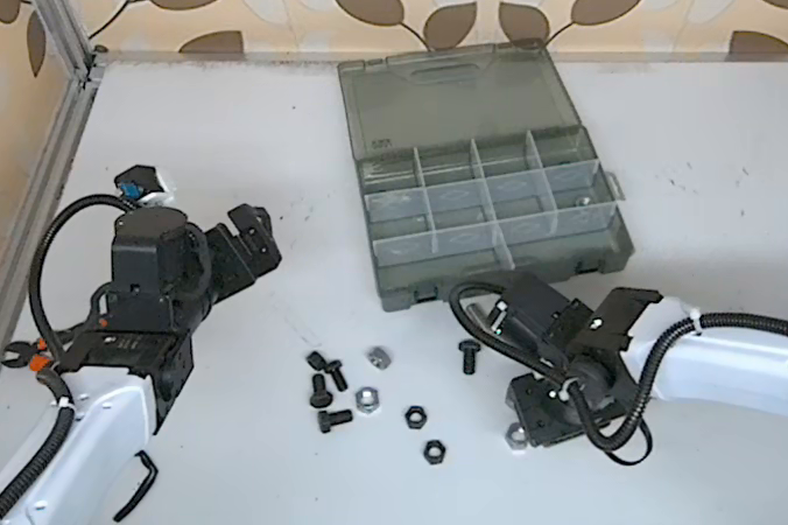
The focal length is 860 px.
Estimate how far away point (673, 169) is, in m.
1.10
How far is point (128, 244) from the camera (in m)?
0.65
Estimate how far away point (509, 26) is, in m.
1.22
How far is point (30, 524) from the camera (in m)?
0.46
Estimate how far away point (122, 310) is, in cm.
66.6
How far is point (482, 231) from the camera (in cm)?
101.1
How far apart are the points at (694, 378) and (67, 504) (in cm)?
40.4
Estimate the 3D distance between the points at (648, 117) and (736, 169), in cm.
15.3
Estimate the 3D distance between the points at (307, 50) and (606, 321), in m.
0.73
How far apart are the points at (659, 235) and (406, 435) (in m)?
0.39
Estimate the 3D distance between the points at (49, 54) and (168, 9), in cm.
18.0
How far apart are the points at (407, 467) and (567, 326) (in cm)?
28.0
